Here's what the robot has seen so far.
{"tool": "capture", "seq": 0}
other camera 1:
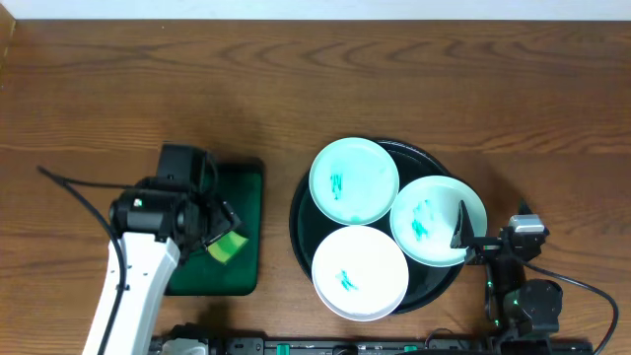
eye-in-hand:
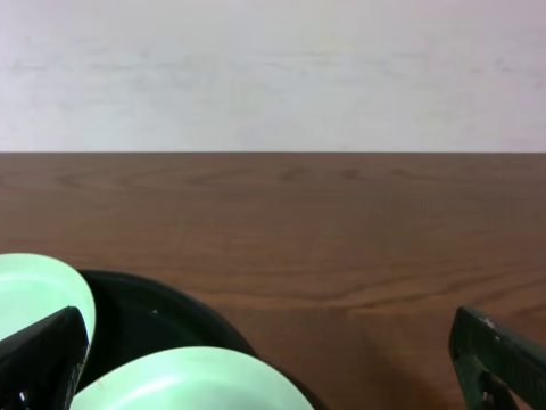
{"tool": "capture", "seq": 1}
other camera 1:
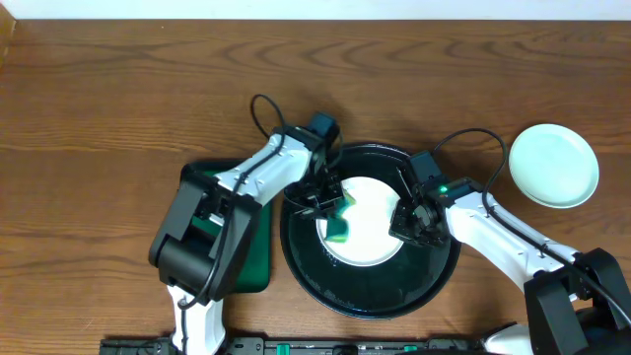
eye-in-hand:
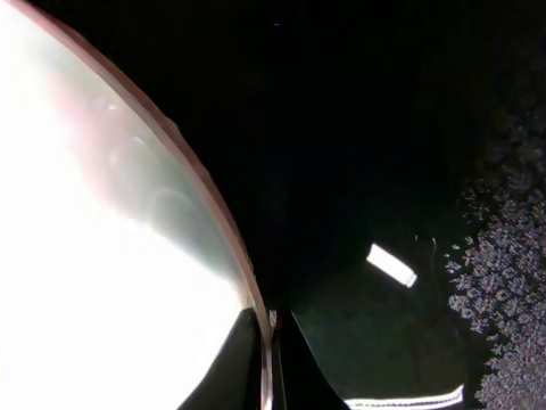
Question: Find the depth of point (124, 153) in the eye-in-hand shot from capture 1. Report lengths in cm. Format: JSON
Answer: {"answer_cm": 9.5}

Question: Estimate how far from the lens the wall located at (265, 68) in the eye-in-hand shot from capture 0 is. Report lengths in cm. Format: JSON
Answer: {"answer_cm": 53.7}

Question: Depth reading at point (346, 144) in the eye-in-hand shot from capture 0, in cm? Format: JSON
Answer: {"answer_cm": 59.2}

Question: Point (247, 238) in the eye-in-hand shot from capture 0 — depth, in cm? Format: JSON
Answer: {"answer_cm": 40.9}

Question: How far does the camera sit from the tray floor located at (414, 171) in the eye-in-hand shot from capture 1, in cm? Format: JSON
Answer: {"answer_cm": 8.4}

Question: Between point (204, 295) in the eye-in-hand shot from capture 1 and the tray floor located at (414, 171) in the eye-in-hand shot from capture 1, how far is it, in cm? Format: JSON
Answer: {"answer_cm": 6.6}

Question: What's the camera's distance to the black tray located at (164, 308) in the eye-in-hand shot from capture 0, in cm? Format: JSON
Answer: {"answer_cm": 31.5}

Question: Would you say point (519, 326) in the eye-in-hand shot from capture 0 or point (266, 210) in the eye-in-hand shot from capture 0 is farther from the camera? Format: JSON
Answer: {"answer": "point (266, 210) in the eye-in-hand shot from capture 0"}

